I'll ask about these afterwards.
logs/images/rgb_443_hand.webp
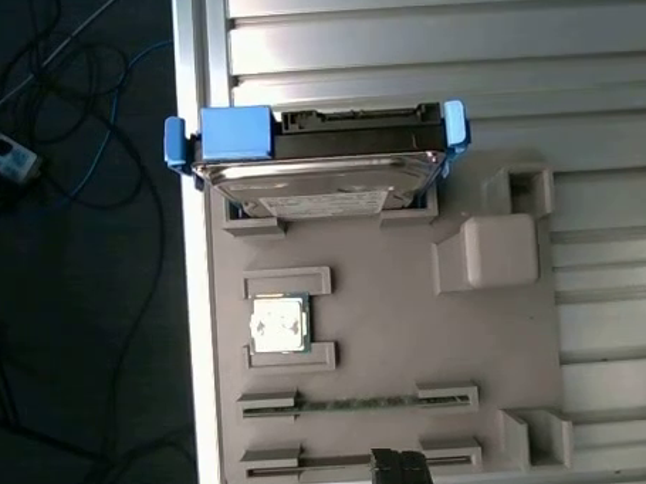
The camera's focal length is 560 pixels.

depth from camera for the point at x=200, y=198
377 millimeters
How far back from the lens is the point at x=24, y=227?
1218 millimeters
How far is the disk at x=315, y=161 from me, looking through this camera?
221 millimeters
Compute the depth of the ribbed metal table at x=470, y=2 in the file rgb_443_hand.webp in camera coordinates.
379 millimeters
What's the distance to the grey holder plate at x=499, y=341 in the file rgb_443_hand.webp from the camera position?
354 millimeters
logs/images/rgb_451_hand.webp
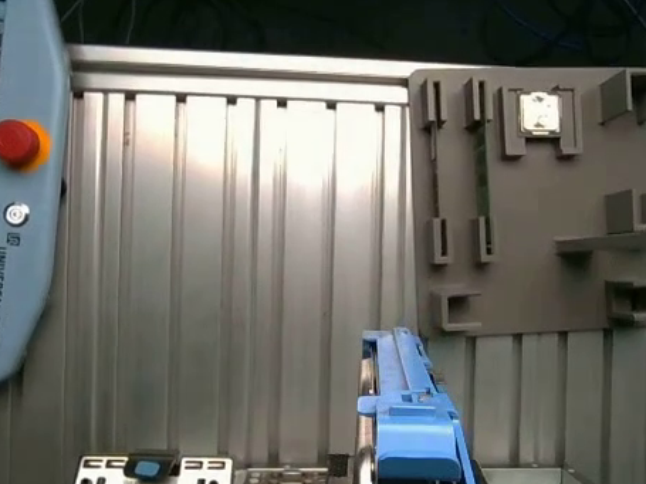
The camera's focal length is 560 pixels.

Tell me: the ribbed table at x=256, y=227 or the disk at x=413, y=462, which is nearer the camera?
the disk
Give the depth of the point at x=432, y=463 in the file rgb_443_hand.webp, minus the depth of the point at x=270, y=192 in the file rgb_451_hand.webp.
-125 millimeters
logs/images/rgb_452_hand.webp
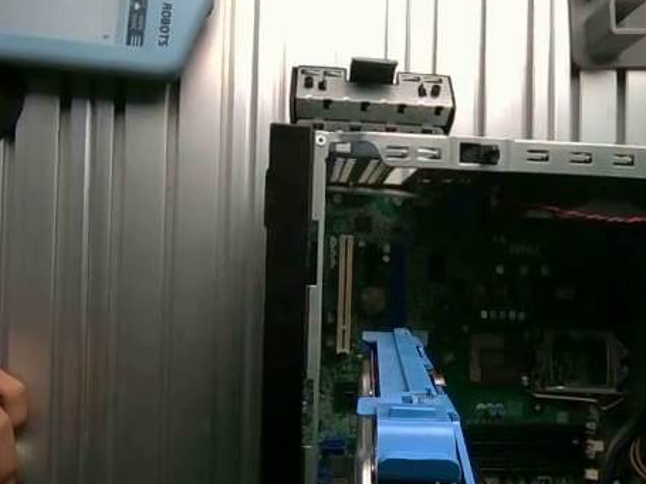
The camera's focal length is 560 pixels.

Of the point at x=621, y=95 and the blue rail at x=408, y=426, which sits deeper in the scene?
the point at x=621, y=95
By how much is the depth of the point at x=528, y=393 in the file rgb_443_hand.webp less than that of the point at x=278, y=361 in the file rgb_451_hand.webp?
97 millimeters
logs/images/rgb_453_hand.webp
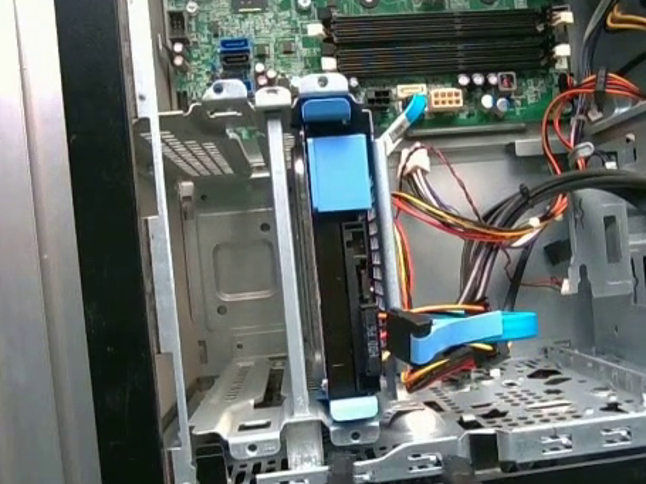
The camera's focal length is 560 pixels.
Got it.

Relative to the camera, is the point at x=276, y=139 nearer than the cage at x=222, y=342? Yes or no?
yes
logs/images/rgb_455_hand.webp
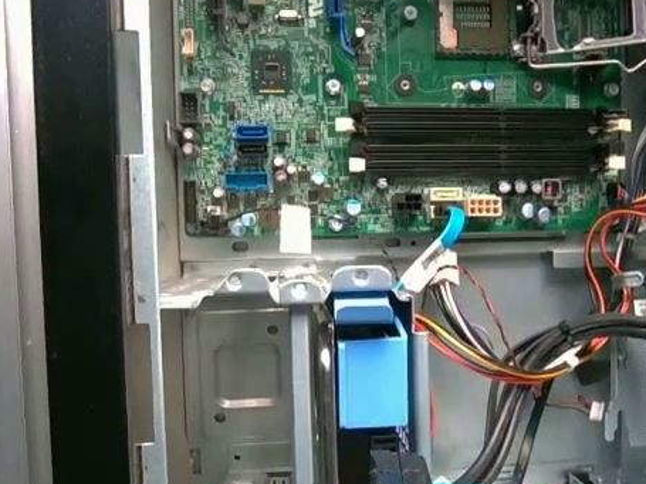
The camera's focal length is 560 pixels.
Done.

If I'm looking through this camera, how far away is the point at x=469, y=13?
315 millimeters
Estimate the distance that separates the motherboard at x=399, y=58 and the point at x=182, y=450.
242 millimeters
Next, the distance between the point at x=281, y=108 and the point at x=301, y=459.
198 millimeters
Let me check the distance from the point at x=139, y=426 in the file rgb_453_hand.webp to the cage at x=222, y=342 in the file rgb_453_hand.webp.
175 millimeters
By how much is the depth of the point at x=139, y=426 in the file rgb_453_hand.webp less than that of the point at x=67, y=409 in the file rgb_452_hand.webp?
248 millimeters
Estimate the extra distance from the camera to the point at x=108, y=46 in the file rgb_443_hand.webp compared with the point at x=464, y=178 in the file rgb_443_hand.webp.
878 millimeters
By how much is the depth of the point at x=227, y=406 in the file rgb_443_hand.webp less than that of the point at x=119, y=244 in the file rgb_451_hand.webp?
90 millimeters
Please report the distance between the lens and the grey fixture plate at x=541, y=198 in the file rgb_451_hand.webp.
452 millimeters
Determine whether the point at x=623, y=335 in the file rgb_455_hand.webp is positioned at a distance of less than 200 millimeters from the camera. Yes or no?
no
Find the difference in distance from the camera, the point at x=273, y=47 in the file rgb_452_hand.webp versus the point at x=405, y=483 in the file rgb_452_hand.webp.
334 millimeters
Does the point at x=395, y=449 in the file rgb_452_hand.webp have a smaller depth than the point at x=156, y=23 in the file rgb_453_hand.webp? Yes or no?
yes
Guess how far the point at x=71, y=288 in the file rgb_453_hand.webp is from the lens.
360 millimeters
